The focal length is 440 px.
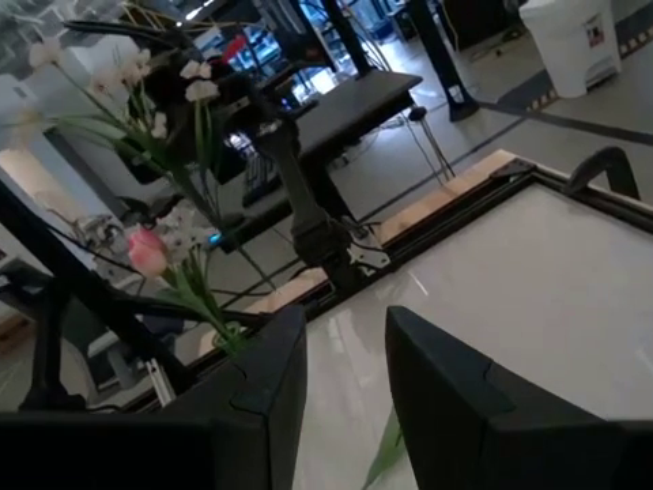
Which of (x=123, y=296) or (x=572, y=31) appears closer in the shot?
(x=123, y=296)

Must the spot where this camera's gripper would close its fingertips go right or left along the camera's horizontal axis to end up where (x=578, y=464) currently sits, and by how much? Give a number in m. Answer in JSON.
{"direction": "right", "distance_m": 0.018}

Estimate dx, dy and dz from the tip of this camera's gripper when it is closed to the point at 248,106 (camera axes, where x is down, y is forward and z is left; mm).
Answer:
(-183, 411, 99)

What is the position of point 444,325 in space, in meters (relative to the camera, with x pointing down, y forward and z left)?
(0.112, 0.618, -0.162)

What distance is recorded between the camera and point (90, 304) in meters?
0.698

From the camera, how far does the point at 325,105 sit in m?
1.526

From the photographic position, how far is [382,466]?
491 millimetres

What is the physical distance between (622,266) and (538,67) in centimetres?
356.3

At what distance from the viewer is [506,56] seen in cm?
409.5

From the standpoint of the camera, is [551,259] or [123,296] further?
[123,296]

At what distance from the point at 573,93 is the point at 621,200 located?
8.759 feet

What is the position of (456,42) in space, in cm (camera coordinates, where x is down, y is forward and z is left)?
(-216.8, 479.2, -138.7)

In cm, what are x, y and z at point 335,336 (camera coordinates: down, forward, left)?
(15.1, 72.8, -1.3)

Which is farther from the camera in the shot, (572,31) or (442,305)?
(572,31)

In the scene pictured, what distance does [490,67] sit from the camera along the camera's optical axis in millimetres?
4089

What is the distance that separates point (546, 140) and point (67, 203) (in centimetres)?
464.0

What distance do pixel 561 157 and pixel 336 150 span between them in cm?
170.7

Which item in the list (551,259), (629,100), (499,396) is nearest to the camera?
(499,396)

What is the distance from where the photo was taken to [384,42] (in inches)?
191.69

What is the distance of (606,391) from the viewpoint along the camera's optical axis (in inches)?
17.13

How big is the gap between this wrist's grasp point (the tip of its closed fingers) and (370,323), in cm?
61.1

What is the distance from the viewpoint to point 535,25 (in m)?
2.645

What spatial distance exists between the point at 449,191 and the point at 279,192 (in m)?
0.564

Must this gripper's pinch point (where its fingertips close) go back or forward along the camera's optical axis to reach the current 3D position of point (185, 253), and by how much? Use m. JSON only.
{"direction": "forward", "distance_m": 0.432}

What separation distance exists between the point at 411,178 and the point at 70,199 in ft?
12.505

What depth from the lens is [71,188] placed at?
4.790m

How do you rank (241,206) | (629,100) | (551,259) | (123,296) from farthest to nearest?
(629,100) → (241,206) → (123,296) → (551,259)
